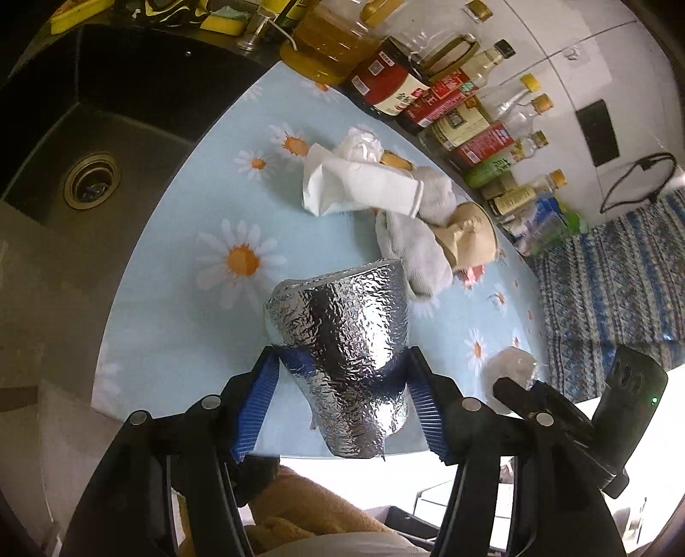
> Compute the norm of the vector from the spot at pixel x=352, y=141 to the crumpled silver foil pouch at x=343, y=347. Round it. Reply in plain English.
Taking depth into account, the spot at pixel x=352, y=141 and the crumpled silver foil pouch at x=343, y=347 are 19cm apart.
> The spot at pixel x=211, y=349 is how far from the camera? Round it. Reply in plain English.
From the lens, the spot at pixel x=211, y=349 is about 14cm away.
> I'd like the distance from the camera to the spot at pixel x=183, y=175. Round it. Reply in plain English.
Looking through the camera, the spot at pixel x=183, y=175 is about 16cm away.
